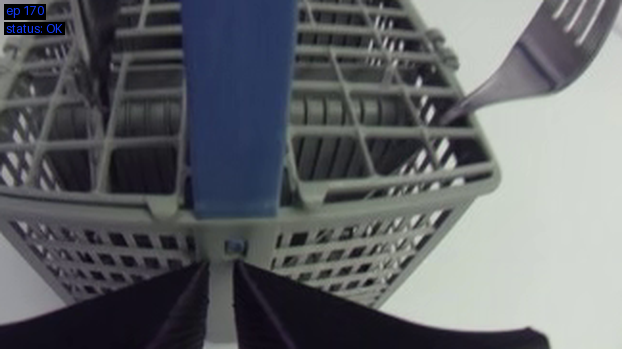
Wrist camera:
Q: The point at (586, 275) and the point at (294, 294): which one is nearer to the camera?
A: point at (294, 294)
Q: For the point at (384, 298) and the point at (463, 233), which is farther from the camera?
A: point at (463, 233)
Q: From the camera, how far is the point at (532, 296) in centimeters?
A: 23.1
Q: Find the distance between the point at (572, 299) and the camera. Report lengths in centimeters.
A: 23.3
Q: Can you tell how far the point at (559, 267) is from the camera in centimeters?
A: 24.6
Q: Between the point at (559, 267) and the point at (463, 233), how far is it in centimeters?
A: 7.5
